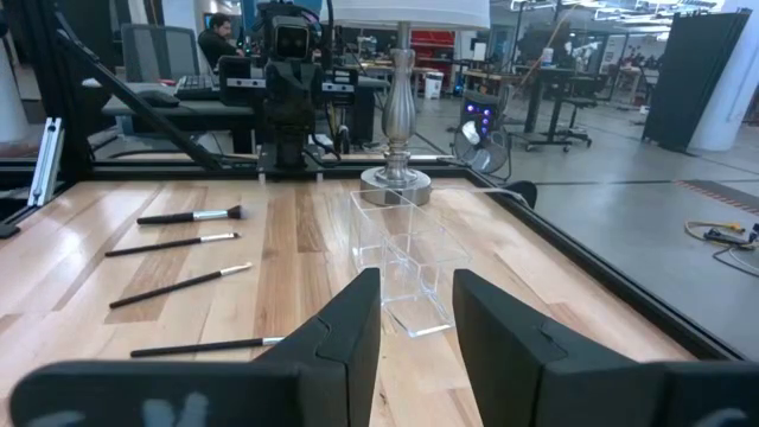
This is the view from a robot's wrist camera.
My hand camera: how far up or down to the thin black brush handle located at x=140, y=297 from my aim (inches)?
I'd say 6.1 inches down.
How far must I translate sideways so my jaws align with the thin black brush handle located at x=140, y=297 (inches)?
Maybe 9.8 inches left.
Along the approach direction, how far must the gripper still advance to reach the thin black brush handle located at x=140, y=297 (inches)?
It's 9.0 inches.
